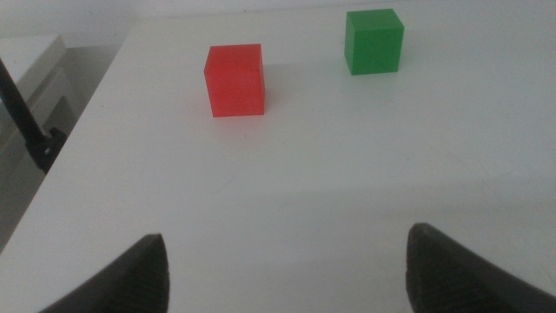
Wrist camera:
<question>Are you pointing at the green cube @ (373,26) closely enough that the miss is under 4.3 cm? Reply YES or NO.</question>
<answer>NO</answer>
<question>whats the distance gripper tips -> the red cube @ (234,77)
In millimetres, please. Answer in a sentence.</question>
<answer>From the end effector fingertips to the red cube @ (234,77) it is 257 mm.</answer>
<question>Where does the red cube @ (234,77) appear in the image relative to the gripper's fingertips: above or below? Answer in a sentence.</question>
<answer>In the image, the red cube @ (234,77) is above the gripper's fingertips.</answer>
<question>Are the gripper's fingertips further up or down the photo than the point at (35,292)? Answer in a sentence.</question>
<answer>In the photo, the gripper's fingertips appear further up.</answer>
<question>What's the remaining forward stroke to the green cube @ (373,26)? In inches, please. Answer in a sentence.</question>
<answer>The green cube @ (373,26) lies ahead of the gripper tips, along the gripper axis, by 12.5 in.</answer>
